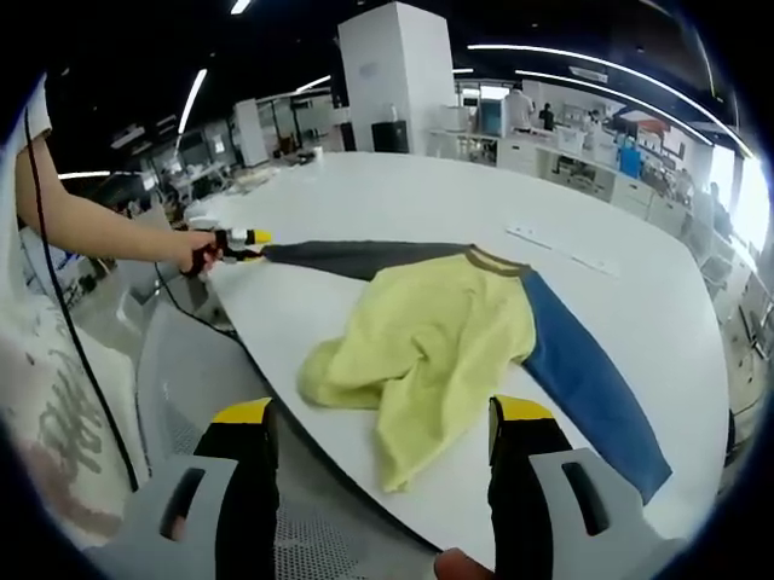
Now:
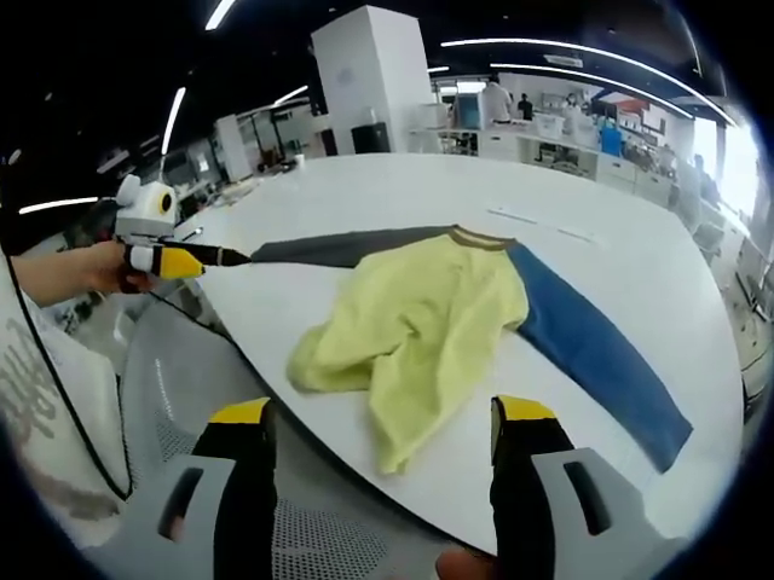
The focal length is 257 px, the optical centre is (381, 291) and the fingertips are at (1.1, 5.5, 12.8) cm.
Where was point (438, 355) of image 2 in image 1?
[446, 383]
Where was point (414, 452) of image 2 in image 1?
[416, 475]
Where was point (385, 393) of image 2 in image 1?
[393, 416]
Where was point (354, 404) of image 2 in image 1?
[362, 421]
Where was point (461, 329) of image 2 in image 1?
[470, 359]
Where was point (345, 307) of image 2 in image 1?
[359, 323]
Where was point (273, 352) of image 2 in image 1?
[284, 362]
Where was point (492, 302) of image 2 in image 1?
[502, 333]
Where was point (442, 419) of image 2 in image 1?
[444, 446]
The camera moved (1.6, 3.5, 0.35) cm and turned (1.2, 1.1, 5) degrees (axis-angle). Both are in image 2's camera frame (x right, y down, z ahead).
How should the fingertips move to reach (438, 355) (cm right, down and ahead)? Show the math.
Same point in image 1: (446, 383)
Lens distortion: too large to triangulate
Depth by eye ≈ 28.1 cm
Right of the camera ≈ 6.4 cm
Down from the camera ≈ 7.3 cm
From the fingertips = (right, down, depth) - fingertips = (6.4, 7.3, 28.1) - (1.1, 5.5, 12.8) = (5.3, 1.8, 15.3) cm
If I closed now, would that point be between the fingertips? no
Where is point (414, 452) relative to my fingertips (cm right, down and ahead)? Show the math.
Same point in image 1: (416, 475)
Lens distortion: too large to triangulate
Depth by eye ≈ 20.8 cm
Right of the camera ≈ 3.1 cm
Down from the camera ≈ 15.3 cm
From the fingertips = (right, down, depth) - fingertips = (3.1, 15.3, 20.8) - (1.1, 5.5, 12.8) = (2.0, 9.8, 8.0) cm
If I closed now, would that point be between the fingertips? no
